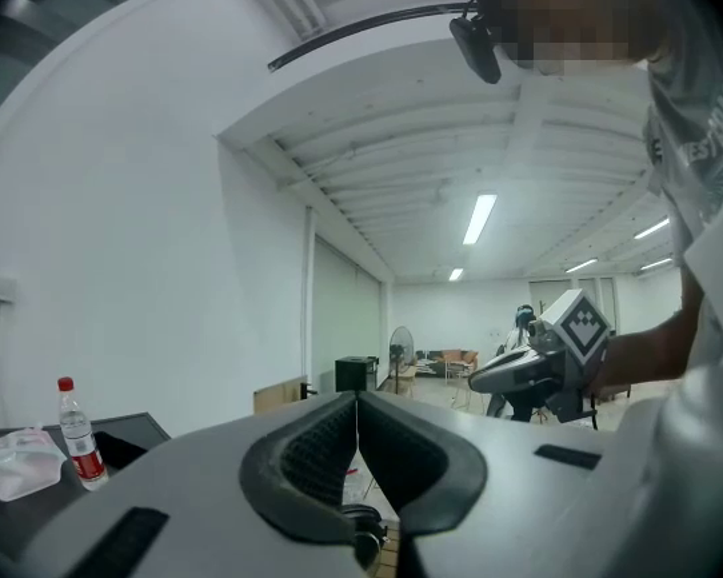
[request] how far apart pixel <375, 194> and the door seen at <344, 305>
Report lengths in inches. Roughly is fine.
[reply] 67 in
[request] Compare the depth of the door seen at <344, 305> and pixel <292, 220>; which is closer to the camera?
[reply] pixel <292, 220>
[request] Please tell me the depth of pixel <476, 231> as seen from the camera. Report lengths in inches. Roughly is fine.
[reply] 86 in
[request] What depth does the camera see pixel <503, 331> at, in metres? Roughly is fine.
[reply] 4.92 m
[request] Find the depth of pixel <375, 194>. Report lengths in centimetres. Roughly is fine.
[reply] 215 cm
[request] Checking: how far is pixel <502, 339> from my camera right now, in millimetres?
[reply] 4889 mm
